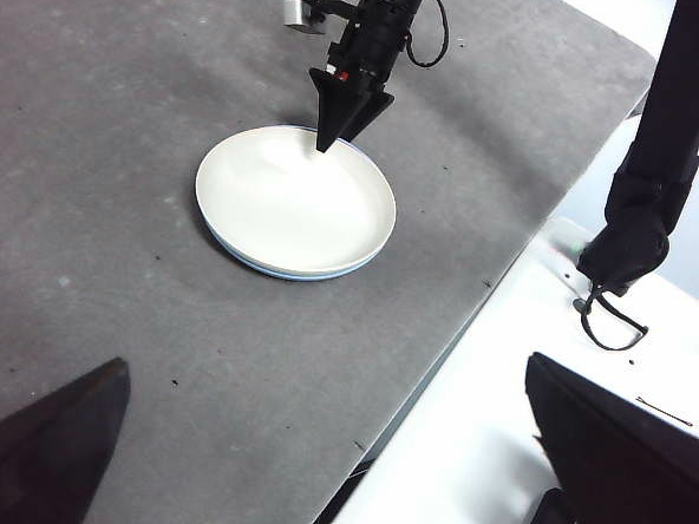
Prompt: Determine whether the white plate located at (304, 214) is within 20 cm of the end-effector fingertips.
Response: No

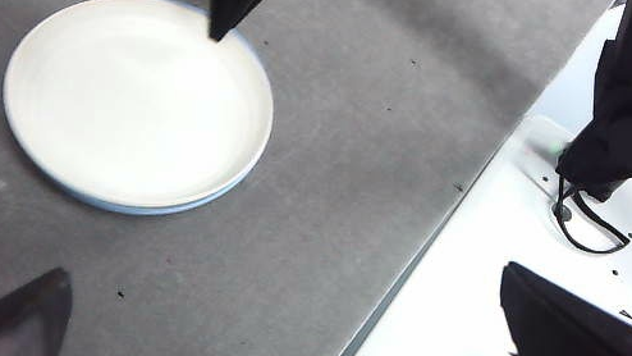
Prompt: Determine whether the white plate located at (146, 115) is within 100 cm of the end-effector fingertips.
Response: Yes

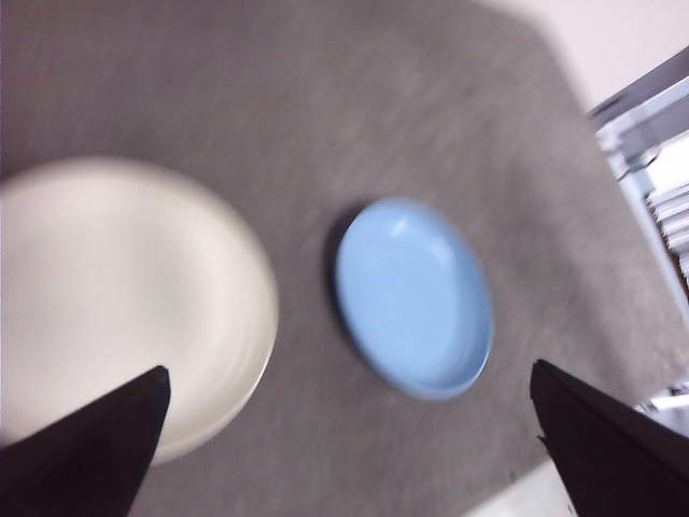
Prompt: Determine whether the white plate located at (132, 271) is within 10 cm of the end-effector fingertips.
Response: No

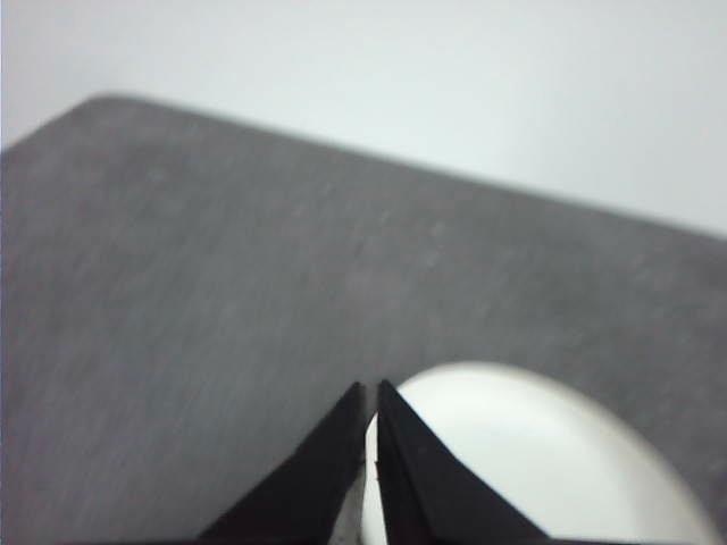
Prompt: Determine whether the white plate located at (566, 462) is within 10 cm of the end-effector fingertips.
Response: No

